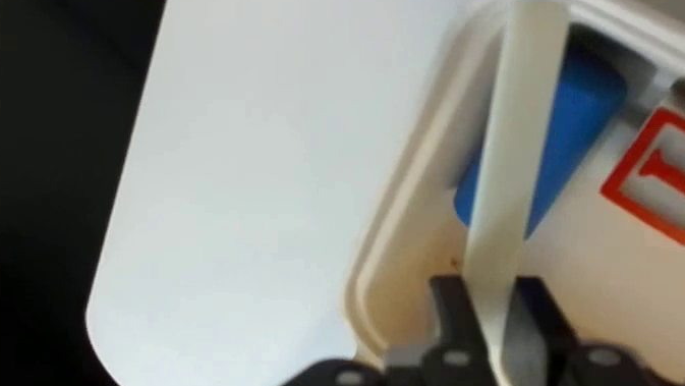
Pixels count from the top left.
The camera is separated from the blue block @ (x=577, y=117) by 0.22 meters.
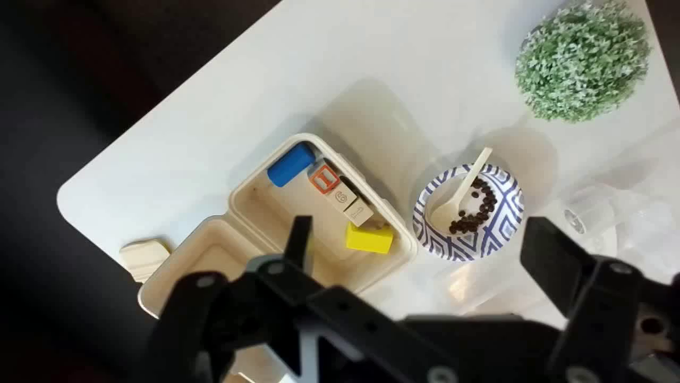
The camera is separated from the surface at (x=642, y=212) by 0.55 meters.
